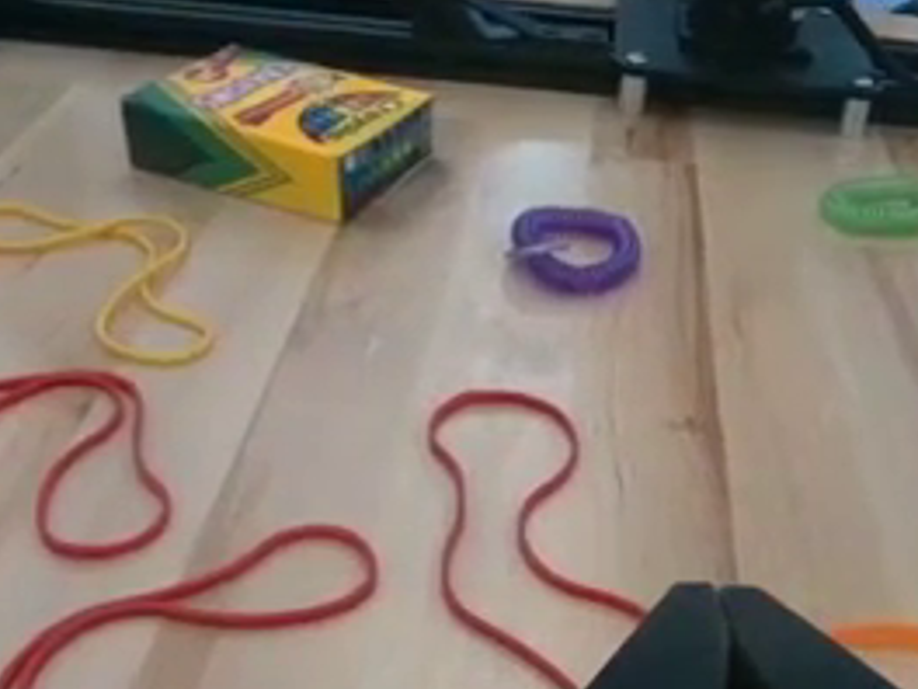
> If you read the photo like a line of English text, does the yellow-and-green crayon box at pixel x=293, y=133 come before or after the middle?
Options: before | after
before
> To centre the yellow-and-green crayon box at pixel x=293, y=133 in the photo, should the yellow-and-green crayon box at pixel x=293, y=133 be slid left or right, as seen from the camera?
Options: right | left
right
